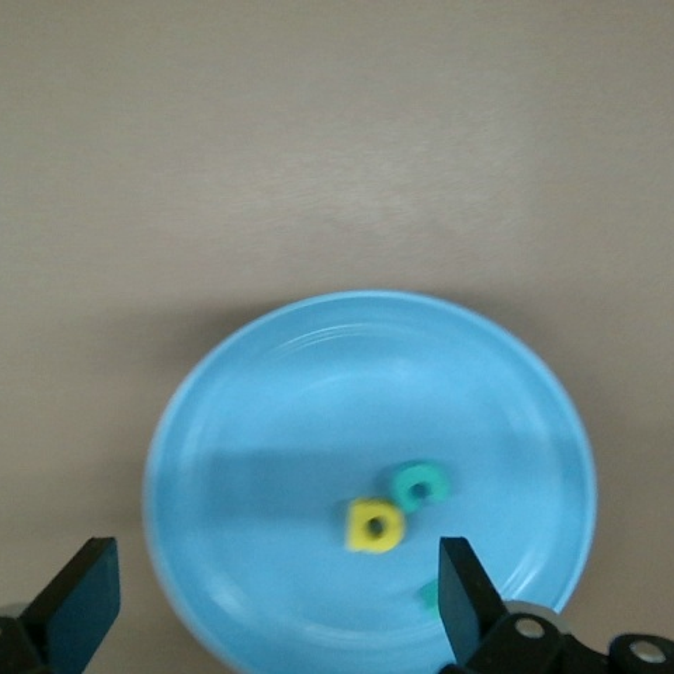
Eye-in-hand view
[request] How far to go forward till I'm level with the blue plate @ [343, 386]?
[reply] 3.6 in
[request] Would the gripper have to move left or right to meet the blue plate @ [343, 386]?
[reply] right
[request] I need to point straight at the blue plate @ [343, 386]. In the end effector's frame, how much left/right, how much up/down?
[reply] 0.9 in right, 1.3 in up
